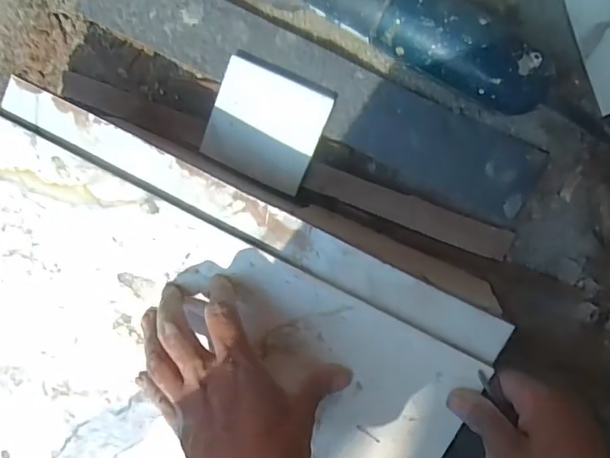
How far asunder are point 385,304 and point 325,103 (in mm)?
164

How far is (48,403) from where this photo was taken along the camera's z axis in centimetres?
41.7

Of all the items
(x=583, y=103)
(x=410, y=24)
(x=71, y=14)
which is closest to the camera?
(x=410, y=24)

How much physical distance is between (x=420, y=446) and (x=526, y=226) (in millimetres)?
189

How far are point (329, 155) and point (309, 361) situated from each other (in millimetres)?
163

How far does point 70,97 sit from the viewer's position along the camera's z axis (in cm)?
46.9

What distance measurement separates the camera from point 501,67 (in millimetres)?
348

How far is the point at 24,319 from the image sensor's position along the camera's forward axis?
0.410m

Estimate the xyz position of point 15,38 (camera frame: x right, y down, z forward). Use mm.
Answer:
(-252, -165, 469)

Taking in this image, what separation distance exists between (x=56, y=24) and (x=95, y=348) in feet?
0.900

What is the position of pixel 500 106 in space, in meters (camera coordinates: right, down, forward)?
(0.131, -0.082, 0.360)

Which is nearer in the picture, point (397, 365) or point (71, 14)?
point (397, 365)

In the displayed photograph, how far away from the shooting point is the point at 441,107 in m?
0.420

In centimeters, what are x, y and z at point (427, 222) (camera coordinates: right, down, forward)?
(10.1, -0.5, 44.3)

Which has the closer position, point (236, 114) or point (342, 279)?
point (342, 279)

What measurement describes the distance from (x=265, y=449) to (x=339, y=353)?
0.335 feet

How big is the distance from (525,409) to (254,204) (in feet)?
0.763

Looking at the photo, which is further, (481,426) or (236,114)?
(236,114)

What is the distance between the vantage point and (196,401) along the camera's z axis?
13.04 inches

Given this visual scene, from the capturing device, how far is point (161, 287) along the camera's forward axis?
39.1 centimetres

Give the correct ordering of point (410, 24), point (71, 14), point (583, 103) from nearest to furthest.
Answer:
point (410, 24) < point (583, 103) < point (71, 14)

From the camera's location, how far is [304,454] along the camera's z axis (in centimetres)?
32.4

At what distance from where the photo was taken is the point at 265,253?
1.259 ft
